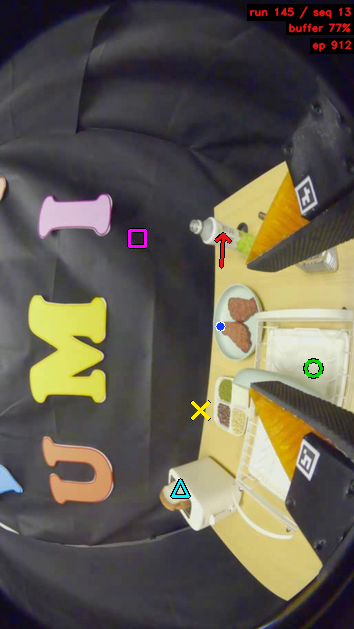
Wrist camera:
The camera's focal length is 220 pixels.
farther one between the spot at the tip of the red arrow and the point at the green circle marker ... the spot at the tip of the red arrow
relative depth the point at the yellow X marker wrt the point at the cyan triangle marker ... 12.1 in
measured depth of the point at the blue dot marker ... 24.6 in
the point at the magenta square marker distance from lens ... 27.9 in
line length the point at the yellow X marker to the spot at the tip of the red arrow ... 25.0 in
